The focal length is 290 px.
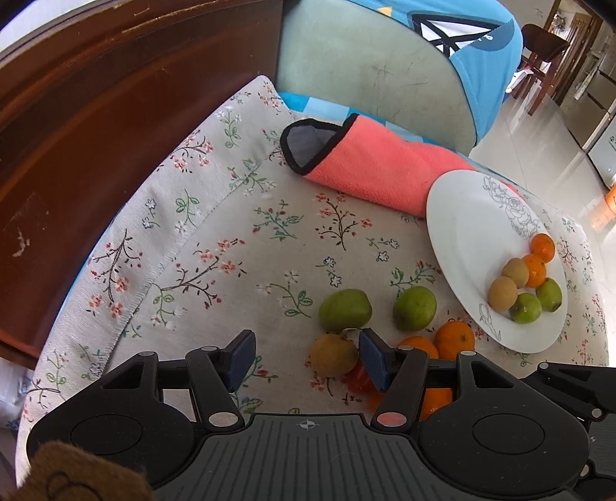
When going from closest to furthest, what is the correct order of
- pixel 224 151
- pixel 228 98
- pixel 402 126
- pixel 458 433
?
pixel 458 433 → pixel 224 151 → pixel 228 98 → pixel 402 126

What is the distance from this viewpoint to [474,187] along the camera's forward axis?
0.273 metres

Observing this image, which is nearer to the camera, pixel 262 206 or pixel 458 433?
pixel 458 433

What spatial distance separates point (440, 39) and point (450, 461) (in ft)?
1.294

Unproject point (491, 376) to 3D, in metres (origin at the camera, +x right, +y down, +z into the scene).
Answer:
(0.058, 0.035, 0.073)

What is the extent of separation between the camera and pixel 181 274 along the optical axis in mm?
200

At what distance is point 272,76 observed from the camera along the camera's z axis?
33.9cm

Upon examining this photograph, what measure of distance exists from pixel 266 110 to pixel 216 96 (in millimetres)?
69

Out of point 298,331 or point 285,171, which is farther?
point 285,171

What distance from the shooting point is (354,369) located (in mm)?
165

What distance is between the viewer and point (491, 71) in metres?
0.245

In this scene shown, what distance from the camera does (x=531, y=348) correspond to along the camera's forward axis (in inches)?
7.45

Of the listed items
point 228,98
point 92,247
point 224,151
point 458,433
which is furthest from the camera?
point 228,98

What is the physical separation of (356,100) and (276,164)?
19.2 centimetres

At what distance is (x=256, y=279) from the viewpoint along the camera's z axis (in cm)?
20.3

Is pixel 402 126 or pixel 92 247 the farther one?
pixel 402 126

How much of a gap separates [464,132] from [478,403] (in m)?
0.400

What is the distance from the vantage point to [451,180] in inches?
10.39

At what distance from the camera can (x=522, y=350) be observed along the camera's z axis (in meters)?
0.187

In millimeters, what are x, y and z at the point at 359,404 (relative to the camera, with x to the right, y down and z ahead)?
(33, 89, 169)

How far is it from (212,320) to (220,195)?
11.4 centimetres

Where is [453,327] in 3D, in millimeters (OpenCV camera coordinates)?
(101, 43, 180)

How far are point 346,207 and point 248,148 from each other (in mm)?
112
